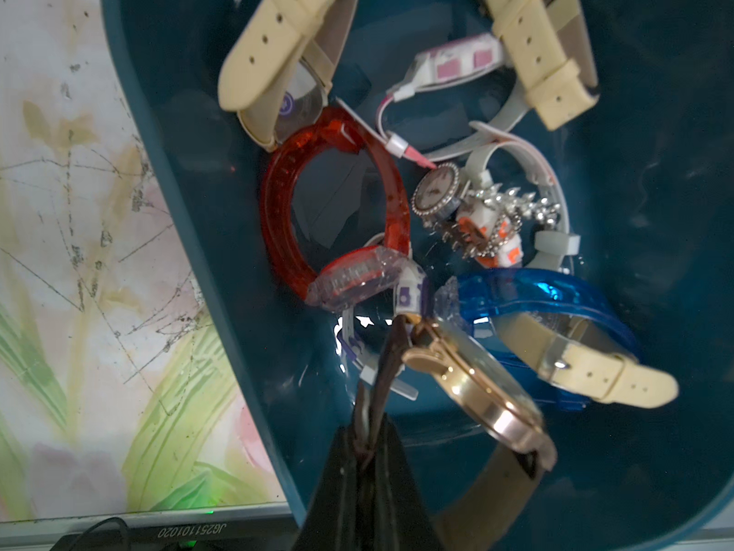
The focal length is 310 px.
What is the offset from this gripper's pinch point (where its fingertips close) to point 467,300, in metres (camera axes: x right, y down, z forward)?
(0.042, -0.039, 0.031)

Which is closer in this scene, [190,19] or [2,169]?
[190,19]

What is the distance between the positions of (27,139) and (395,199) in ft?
0.618

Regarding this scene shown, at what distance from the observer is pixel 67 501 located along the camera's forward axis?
0.204 meters

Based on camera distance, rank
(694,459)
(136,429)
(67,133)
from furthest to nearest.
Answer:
1. (136,429)
2. (67,133)
3. (694,459)

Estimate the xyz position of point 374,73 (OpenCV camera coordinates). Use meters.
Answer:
(0.003, -0.085, 0.137)

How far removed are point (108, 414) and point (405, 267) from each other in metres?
0.203

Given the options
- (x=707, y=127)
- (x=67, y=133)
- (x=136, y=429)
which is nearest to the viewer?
(x=707, y=127)

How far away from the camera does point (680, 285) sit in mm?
114

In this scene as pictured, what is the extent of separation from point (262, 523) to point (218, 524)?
0.030 metres

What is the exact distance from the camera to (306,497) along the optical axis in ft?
0.387

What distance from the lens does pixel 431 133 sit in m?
0.143

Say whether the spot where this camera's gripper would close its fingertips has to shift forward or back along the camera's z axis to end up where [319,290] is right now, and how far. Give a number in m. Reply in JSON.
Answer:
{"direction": "forward", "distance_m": 0.025}

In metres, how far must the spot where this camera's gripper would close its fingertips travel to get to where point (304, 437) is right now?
0.041

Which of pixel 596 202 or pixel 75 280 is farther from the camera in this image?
pixel 75 280

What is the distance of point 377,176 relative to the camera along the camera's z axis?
148mm

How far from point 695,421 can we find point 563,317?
0.190 feet

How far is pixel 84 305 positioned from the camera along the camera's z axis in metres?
0.172

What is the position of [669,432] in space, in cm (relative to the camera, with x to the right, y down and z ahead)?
(11.9, 5.8, 12.5)

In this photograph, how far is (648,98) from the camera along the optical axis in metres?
0.109

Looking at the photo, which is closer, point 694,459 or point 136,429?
point 694,459

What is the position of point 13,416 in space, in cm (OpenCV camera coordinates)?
(-22.0, 8.2, 19.0)

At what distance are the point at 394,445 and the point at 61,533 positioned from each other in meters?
0.277

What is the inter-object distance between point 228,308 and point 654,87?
0.161 metres

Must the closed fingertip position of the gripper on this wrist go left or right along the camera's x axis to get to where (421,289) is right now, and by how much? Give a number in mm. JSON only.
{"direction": "right", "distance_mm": 24}

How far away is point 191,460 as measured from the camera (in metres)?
0.194

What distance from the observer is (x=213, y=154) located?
10.9 cm
